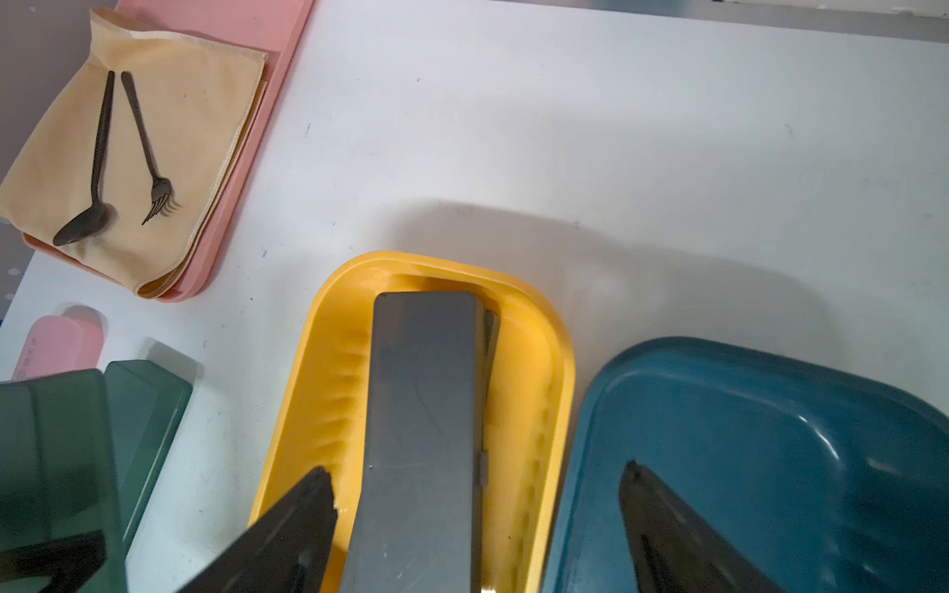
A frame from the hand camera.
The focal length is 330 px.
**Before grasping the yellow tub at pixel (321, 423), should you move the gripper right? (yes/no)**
No.

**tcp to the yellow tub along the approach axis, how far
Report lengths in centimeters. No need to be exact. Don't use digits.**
Ten centimetres.

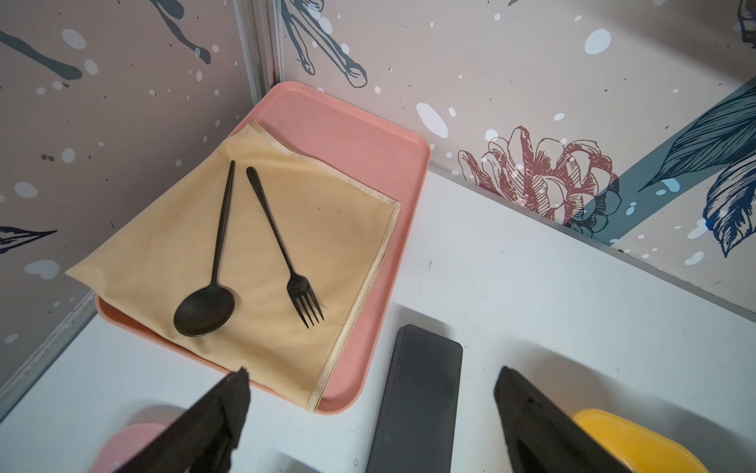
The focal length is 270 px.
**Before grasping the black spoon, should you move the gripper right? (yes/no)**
No.

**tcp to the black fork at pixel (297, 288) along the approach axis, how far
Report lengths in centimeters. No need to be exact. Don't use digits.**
Seventeen centimetres.

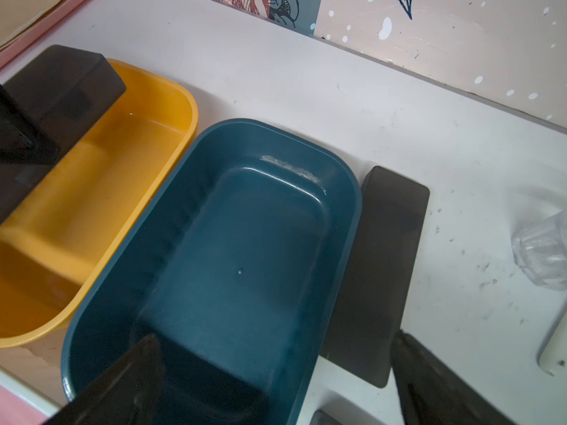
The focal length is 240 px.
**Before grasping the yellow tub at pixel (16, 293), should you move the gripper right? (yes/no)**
No.

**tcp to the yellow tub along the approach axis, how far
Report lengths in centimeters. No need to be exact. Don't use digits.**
Ten centimetres.

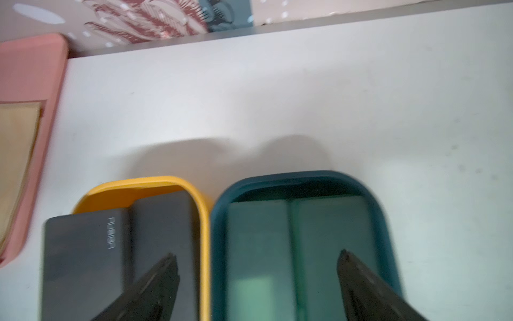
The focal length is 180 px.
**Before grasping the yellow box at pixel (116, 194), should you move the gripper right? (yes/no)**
No.

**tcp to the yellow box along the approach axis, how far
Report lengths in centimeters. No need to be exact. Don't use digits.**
Eleven centimetres.

